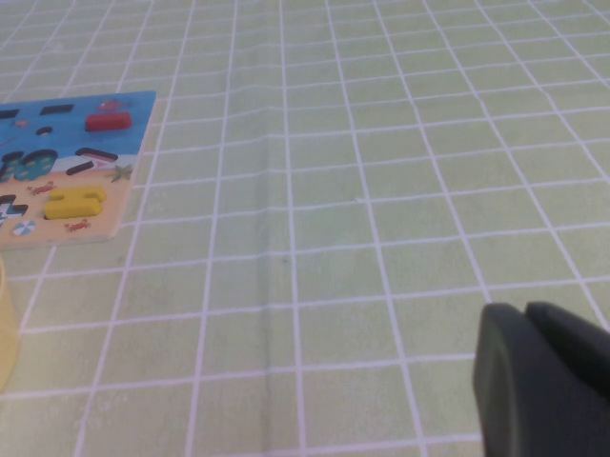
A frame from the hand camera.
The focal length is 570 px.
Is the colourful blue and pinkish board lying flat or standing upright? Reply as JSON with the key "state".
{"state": "lying flat"}

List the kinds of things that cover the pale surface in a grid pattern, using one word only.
Tiles

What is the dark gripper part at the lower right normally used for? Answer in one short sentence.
It is used to grasp and hold objects.

Give me the depth of pixel 445,33.
From where the picture was taken, pixel 445,33 is about 523 mm away.

